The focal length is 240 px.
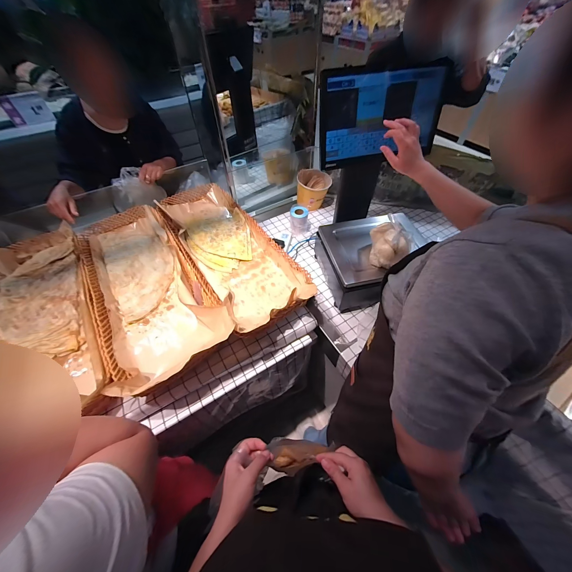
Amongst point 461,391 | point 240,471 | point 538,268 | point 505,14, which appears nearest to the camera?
point 538,268

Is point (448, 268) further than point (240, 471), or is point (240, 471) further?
point (240, 471)

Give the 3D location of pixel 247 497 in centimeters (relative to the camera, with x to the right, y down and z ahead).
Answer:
(-5.7, 31.5, 36.2)

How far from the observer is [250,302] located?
821mm

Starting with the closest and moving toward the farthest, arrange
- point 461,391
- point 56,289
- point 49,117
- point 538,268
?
point 538,268 → point 461,391 → point 56,289 → point 49,117

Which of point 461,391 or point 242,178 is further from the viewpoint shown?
point 242,178

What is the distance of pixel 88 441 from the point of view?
1.210 feet

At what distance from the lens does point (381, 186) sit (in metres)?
1.182

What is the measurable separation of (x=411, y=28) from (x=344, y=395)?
5.359ft

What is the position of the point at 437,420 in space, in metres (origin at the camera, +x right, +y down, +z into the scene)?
(0.182, 0.161, 0.291)

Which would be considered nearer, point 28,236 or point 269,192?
point 28,236

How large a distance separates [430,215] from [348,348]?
0.826m

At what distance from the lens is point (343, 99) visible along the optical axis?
0.646 m

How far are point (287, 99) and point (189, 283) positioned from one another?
1.809 metres

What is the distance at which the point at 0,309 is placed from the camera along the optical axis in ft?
2.169

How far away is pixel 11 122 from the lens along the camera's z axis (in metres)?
1.419

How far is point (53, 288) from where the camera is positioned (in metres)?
0.791

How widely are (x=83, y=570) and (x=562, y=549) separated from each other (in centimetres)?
103.2

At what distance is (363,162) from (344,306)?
515 millimetres

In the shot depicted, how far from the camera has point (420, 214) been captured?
1.195m

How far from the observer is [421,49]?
45.78 inches

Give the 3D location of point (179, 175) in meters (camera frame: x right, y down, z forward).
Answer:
(-0.488, -0.506, 1.116)

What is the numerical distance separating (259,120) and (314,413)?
2.092 meters
